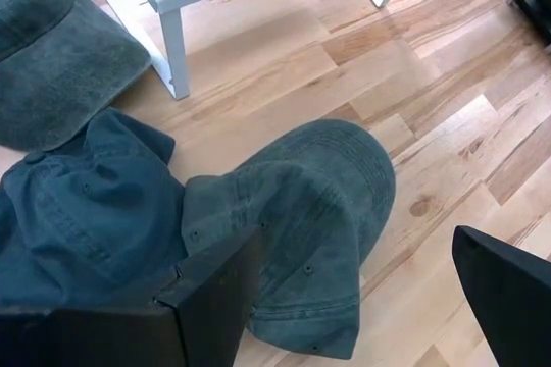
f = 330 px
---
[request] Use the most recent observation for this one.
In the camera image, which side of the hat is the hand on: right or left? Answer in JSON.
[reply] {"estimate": "right"}
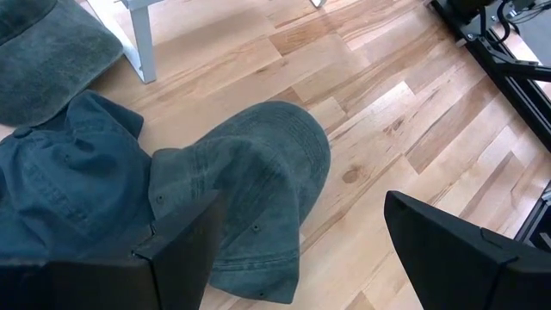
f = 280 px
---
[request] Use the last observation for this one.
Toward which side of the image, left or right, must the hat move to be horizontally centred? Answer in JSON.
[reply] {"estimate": "right"}
